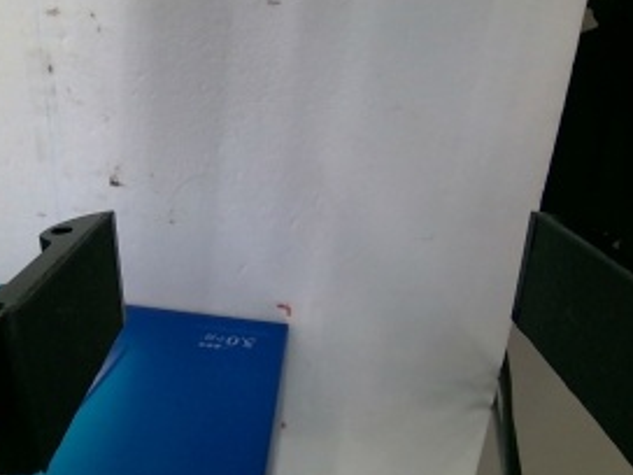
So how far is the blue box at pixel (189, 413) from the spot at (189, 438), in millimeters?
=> 18mm
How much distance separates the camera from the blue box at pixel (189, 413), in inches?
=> 9.8in
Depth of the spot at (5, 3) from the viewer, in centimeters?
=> 27.3cm
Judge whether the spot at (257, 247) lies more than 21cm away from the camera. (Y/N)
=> Y
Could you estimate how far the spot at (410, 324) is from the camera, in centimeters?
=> 34.0cm
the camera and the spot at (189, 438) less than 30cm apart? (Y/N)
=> Y
